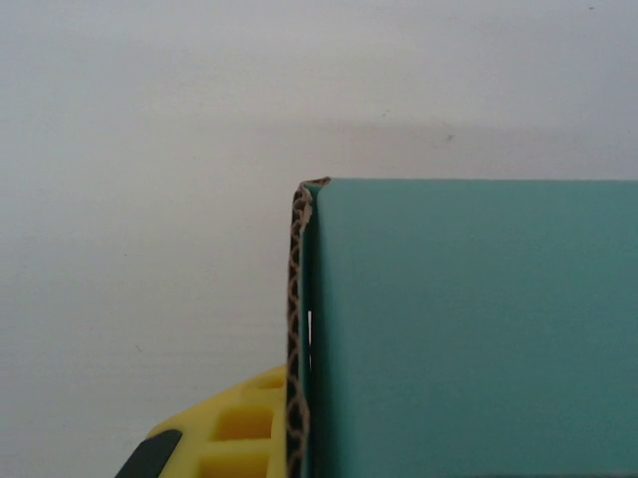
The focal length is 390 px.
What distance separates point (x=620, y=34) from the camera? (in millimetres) 272 mm
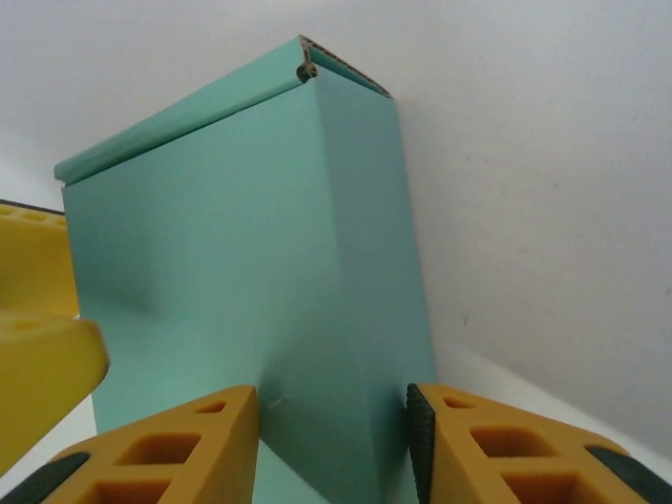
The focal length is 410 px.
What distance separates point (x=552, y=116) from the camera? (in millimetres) 88 mm
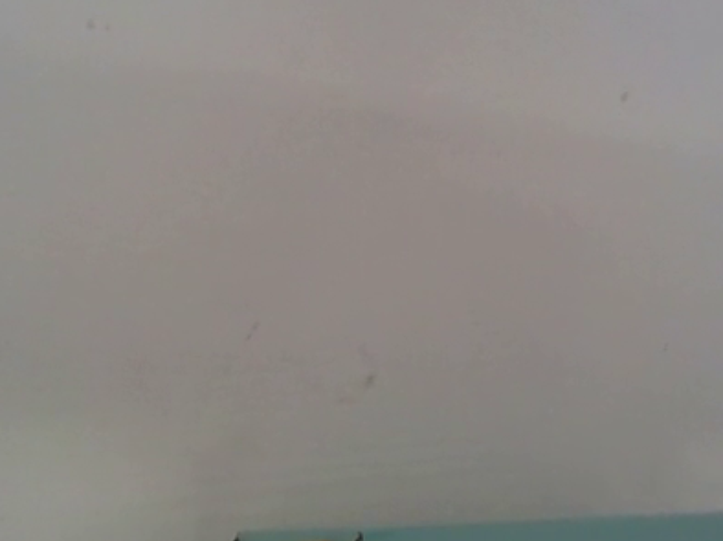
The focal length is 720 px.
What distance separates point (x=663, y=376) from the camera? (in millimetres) 261 mm
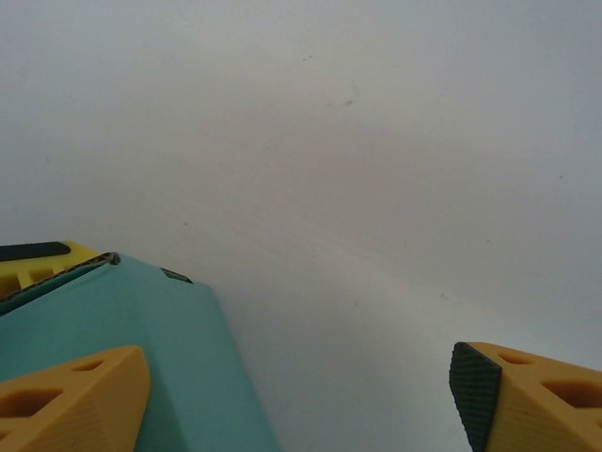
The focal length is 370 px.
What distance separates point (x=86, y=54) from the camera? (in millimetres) 231 mm
